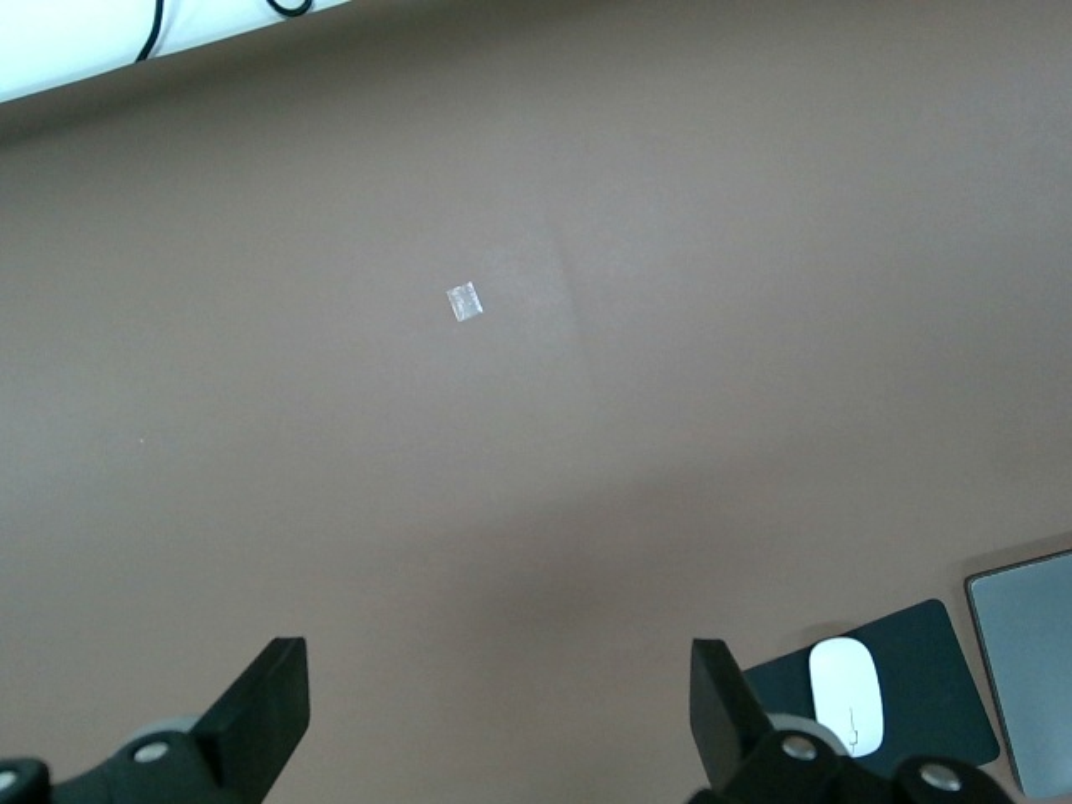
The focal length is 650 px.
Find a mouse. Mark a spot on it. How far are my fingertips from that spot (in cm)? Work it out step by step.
Where the fingertips would meet: at (500, 655), depth ≈ 16.4 cm
Mouse: at (848, 695), depth ≈ 57.5 cm
Forward = object depth - fingertip depth = 57.5 - 16.4 = 41.1 cm
Right of the fingertips ≈ 28.5 cm
Down from the fingertips ≈ 19.4 cm
Total distance = √(forward² + right² + down²) = √(41.1² + 28.5² + 19.4²) = 53.6 cm
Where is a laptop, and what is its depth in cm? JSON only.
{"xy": [1025, 654], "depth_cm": 57.8}
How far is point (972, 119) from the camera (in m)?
0.557
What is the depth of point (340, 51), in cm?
57.1
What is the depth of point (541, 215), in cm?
57.4
